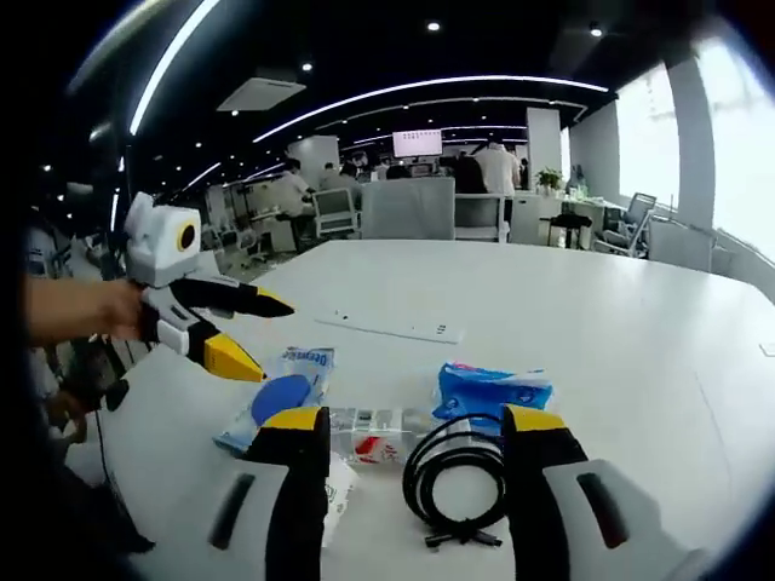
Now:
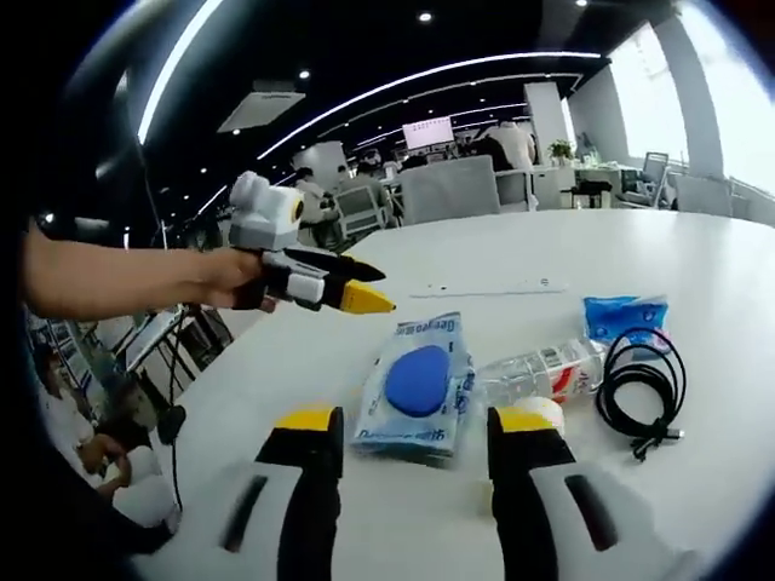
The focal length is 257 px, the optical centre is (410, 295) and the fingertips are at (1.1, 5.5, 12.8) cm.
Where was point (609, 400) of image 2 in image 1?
[423, 480]
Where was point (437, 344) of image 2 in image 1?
[305, 374]
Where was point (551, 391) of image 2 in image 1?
[354, 452]
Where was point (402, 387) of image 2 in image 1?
[263, 406]
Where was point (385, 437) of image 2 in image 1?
[238, 444]
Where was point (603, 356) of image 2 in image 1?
[422, 436]
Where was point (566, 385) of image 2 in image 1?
[371, 451]
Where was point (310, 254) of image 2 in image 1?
[207, 285]
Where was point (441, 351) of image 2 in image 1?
[305, 382]
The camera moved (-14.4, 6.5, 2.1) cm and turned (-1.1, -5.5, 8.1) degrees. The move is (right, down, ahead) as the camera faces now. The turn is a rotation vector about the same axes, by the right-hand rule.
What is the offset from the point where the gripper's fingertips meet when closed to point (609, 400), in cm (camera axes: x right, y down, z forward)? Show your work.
In image 1: (423, 480)
Lens distortion: too large to triangulate
Depth ≈ 18.8 cm
Right of the camera ≈ 20.4 cm
Down from the camera ≈ 10.7 cm
From the fingertips = (right, down, depth) − fingertips = (20.4, 10.7, 18.8) − (1.1, 5.5, 12.8) = (19.3, 5.2, 6.0) cm
Between the fingers? no
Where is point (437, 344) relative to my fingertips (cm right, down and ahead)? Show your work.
In image 1: (305, 374)
Lens distortion: too large to triangulate
Depth ≈ 34.9 cm
Right of the camera = (x − centre x) × depth ÷ focal length = (437 − 410) × 34.9 ÷ 257 = 3.7 cm
Down from the camera = (y − centre y) × depth ÷ focal length = (344 − 295) × 34.9 ÷ 257 = 6.7 cm
From the fingertips = (right, down, depth) − fingertips = (3.7, 6.7, 34.9) − (1.1, 5.5, 12.8) = (2.6, 1.2, 22.1) cm
Between the fingers? no
